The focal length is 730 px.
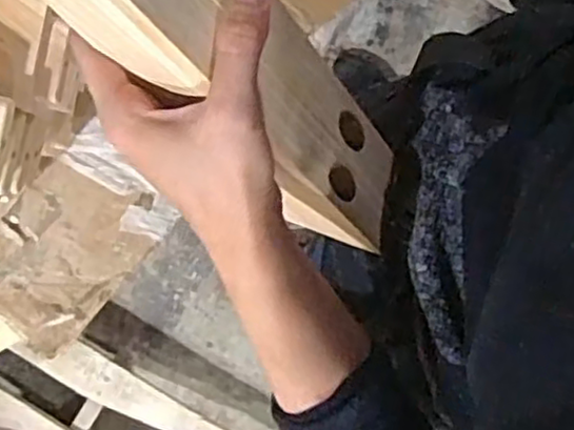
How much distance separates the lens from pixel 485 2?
1.394 m

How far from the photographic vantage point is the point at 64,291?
69.0 centimetres

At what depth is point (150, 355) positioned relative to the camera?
1.391m

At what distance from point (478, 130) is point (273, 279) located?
130mm

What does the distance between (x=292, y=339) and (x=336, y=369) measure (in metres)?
0.026

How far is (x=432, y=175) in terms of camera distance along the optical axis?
0.389 m

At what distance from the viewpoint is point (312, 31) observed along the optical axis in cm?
69.1

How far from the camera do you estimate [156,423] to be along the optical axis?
4.269 feet

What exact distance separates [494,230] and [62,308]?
0.488 meters

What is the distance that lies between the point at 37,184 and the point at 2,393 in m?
0.734

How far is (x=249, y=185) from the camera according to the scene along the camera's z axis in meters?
0.319

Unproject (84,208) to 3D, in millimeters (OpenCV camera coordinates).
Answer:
(-196, -7, 696)

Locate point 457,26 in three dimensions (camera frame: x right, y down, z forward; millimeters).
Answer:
(330, -368, 1408)

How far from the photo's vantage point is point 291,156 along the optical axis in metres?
0.364

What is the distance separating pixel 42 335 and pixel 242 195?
44.1 cm

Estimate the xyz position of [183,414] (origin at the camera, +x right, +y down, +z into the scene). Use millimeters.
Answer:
(-181, 344, 1294)

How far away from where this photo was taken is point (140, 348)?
1.394 meters

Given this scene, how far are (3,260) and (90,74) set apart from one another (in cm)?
41.9
